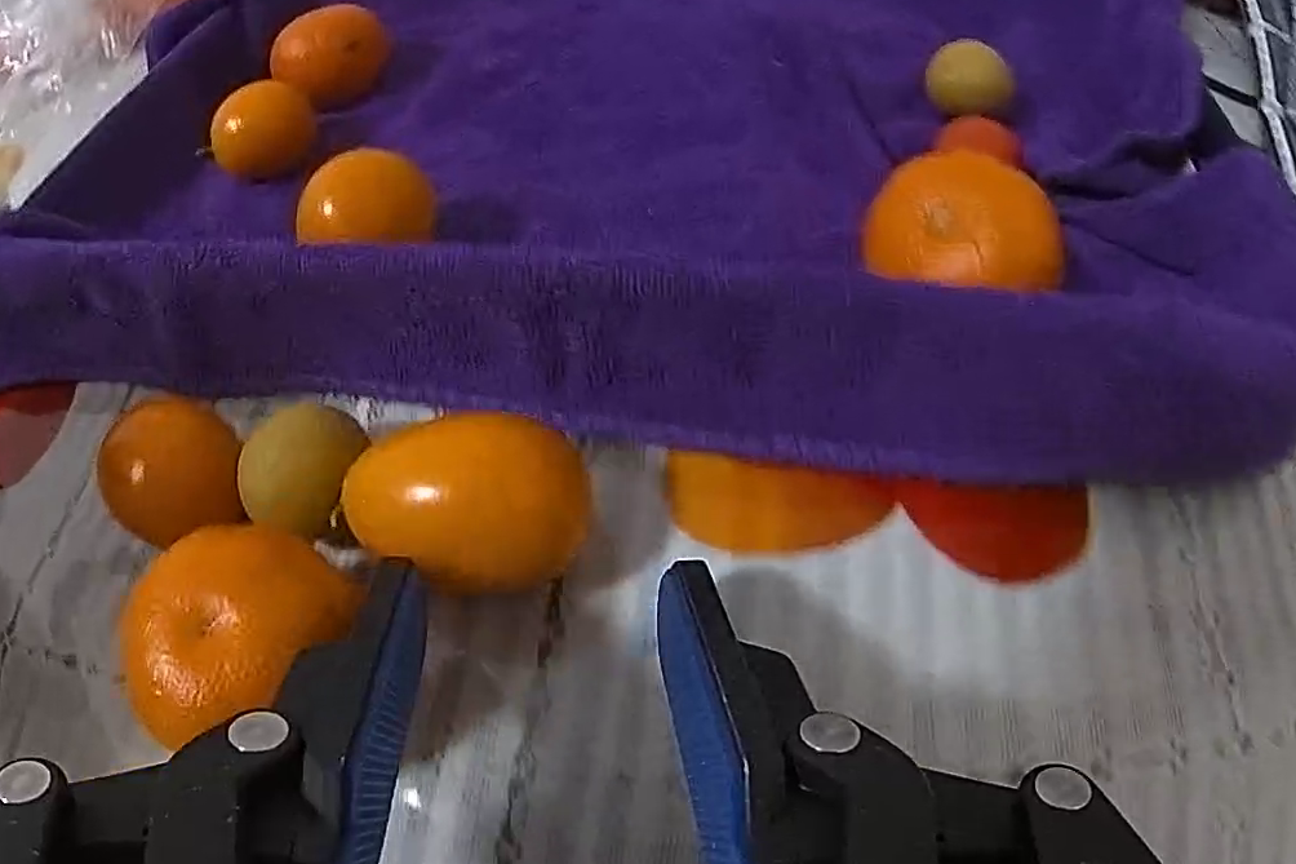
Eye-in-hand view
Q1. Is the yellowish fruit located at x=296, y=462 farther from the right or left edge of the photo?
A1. right

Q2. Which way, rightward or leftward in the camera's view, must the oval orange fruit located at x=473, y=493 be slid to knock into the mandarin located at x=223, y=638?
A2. leftward

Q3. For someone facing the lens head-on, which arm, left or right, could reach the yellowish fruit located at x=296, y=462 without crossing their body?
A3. right

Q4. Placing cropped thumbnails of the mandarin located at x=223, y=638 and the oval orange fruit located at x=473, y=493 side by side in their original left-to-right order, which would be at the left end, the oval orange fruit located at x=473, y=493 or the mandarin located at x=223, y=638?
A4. the mandarin

